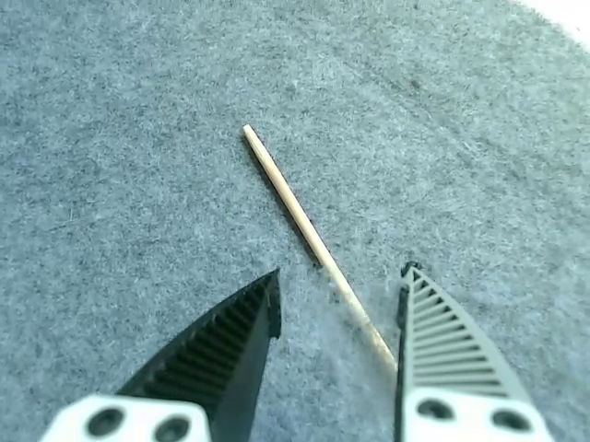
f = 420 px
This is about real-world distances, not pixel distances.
Query: how far is it the spot at (338, 160) to the spot at (358, 110)
Result: 2.9cm
Query: how far is it the spot at (69, 98) to the spot at (105, 178)
Result: 4.9cm
Query: how far is it the spot at (511, 326) to the spot at (504, 326)
Result: 0.3cm
Query: Give the depth of the spot at (338, 160) relative to the camera.
Result: 19.9cm
Query: I'd like to know which is nearer the camera: the spot at (511, 326) or the spot at (69, 98).
Result: the spot at (511, 326)
Query: Which object, the spot at (504, 326) or the spot at (358, 110), has more distance to the camera?
Result: the spot at (358, 110)
Query: Along the viewing direction, how far away is the spot at (172, 241)?
Result: 18.8cm
